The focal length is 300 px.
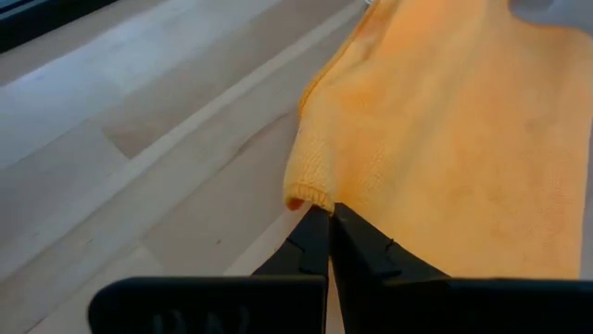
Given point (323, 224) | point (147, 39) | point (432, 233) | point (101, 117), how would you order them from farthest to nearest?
point (147, 39) → point (101, 117) → point (432, 233) → point (323, 224)

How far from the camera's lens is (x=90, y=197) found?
15.8cm

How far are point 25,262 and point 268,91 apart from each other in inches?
6.34

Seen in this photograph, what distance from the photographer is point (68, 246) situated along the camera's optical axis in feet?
0.48

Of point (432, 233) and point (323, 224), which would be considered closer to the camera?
point (323, 224)

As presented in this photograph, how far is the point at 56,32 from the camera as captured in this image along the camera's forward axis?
0.718 feet

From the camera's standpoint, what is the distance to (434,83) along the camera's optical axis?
183 mm

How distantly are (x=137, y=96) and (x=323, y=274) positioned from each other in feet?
0.62

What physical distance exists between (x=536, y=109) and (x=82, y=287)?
0.28m

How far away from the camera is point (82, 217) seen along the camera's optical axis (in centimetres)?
15.2

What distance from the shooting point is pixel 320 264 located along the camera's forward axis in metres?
0.06

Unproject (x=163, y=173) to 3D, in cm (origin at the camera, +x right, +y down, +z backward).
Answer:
(-7.7, 0.2, -17.0)

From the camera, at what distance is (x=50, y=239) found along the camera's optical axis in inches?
5.73

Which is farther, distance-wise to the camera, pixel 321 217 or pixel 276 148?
pixel 276 148

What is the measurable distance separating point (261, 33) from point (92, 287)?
20.4cm

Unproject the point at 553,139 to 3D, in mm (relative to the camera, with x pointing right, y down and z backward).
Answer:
(162, -19, -188)

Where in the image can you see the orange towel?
(309,197)

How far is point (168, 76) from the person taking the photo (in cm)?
20.7
